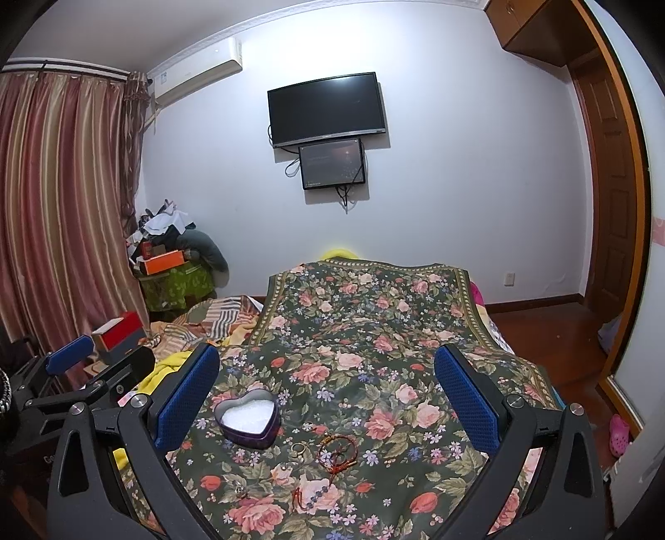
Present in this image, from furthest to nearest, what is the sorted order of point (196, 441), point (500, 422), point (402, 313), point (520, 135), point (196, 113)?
point (196, 113) > point (520, 135) > point (402, 313) > point (196, 441) > point (500, 422)

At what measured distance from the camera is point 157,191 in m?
1.834

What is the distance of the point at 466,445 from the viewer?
0.681 feet

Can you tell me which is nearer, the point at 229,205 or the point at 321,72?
the point at 321,72

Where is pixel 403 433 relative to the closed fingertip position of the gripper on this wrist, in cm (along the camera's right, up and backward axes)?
(10.7, -18.0, -16.0)

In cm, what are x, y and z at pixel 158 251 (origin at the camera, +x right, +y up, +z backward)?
(-111.9, 15.7, -147.9)

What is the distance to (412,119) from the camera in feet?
4.444

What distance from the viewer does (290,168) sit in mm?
1607

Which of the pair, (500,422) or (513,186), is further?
(513,186)

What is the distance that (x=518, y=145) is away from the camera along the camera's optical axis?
1229 mm

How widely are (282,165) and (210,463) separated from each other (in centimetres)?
168.7

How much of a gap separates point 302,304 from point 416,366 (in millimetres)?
490

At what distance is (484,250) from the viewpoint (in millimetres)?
1512

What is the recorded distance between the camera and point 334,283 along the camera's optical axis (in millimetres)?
938

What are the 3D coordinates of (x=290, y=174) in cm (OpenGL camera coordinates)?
(-22.4, 67.1, -161.8)

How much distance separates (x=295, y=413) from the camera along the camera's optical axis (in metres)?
0.366

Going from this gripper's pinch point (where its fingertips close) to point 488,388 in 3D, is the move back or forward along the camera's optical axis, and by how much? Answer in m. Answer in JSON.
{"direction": "back", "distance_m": 0.051}

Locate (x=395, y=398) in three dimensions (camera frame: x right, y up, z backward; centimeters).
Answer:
(11.3, -19.5, -35.9)

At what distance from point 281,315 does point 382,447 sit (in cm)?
55.3

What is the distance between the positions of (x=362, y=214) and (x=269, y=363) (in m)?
1.315

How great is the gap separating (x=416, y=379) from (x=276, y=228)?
1531 mm

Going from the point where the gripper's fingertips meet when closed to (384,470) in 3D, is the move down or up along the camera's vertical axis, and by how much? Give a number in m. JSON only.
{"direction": "down", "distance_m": 0.202}

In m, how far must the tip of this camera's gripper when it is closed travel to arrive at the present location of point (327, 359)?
0.363

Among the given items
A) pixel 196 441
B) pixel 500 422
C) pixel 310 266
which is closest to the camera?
pixel 500 422

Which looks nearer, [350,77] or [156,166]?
[350,77]

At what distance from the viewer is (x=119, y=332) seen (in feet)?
3.140

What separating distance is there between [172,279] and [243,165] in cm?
93.4
